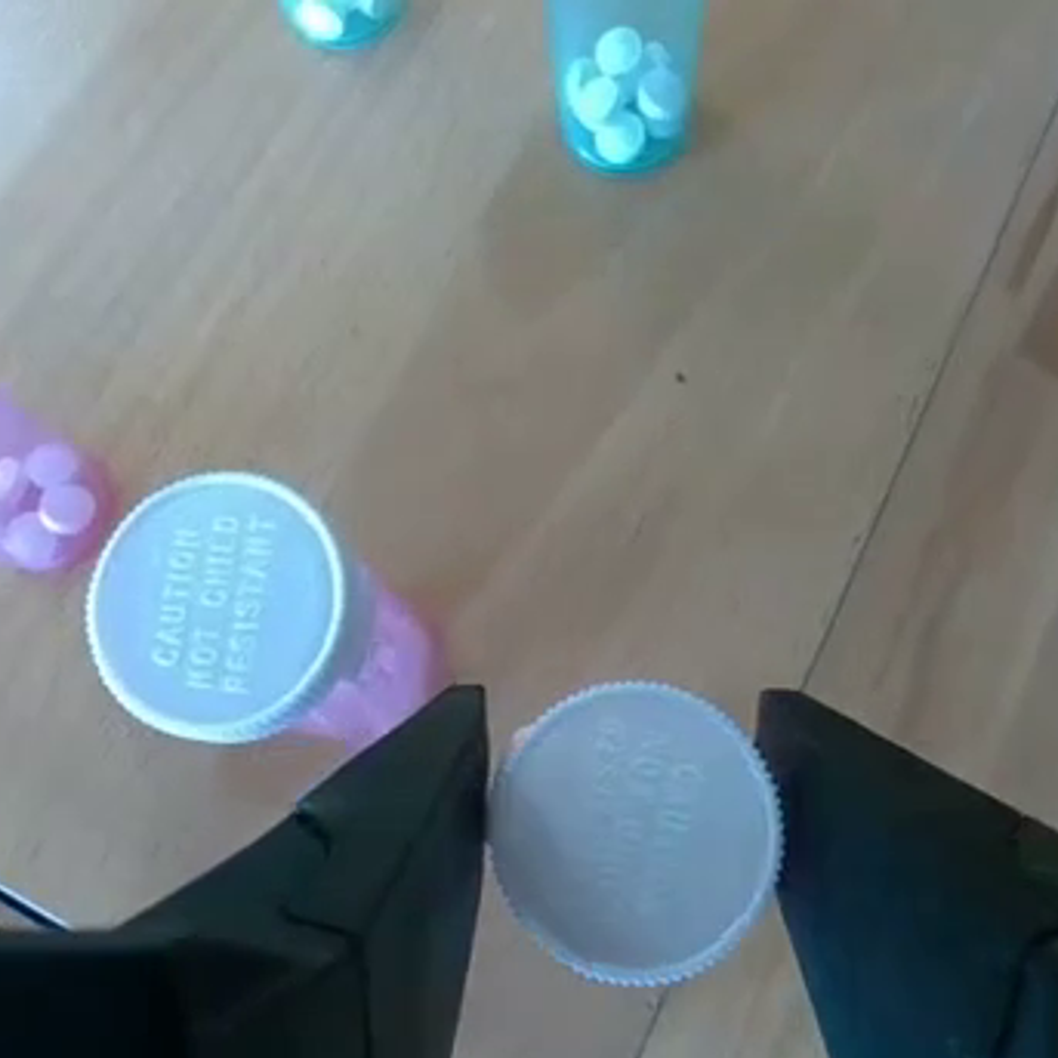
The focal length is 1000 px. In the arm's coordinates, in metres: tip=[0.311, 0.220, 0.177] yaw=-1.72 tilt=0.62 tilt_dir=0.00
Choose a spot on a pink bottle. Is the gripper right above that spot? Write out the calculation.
Pink bottle: pixel (630, 831)
Where the gripper would land: (641, 737)
Offset right in the image ≈ -0.001 m
Offset up in the image ≈ -0.010 m
Image right, in the arm's axes = (cos(yaw), sin(yaw)) = (cos(-1.72), sin(-1.72)) = (-0.149, -0.989)
Image up, in the arm's axes = (-sin(yaw), cos(yaw)) = (0.989, -0.149)
Move = offset right × image right + offset up × image up = -0.001 × (-0.149, -0.989) + (-0.010) × (0.989, -0.149) = (-0.010, 0.002) m
Target = tip + move = (0.311, 0.220) + (-0.010, 0.002) = (0.301, 0.222) m
Distance to move = √((-0.010)² + 0.002²) = 0.010 m
Lined up (within 0.02 m)? 0.010 < 0.02, so yes
